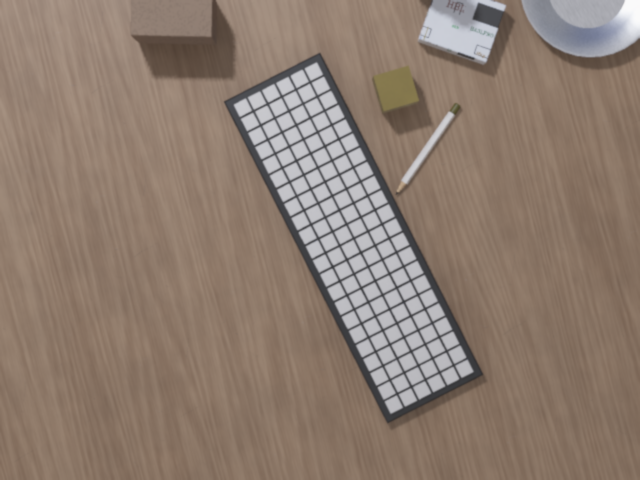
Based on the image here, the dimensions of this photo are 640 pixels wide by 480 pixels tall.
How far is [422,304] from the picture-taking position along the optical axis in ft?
5.526

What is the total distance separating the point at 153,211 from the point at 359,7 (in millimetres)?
350

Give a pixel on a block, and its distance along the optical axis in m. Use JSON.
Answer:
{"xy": [395, 89], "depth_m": 1.650}

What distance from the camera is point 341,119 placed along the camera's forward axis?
1.680m

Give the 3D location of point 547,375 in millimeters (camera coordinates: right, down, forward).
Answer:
(276, 164, 1700)

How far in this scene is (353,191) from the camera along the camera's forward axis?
5.507 feet

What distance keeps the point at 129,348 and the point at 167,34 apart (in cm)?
38.1

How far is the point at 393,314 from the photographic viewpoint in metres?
1.684

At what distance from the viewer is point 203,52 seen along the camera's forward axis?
5.552ft

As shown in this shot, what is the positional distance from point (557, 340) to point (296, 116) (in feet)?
1.363

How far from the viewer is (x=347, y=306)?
5.516 ft

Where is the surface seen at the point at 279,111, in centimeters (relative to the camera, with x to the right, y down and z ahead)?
(-4.8, -15.4, 167.7)

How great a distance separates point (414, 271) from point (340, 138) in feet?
0.598

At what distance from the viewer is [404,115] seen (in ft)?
5.557

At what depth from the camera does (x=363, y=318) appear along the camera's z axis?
5.517ft

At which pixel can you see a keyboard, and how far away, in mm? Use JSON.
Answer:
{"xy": [353, 237], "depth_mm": 1683}
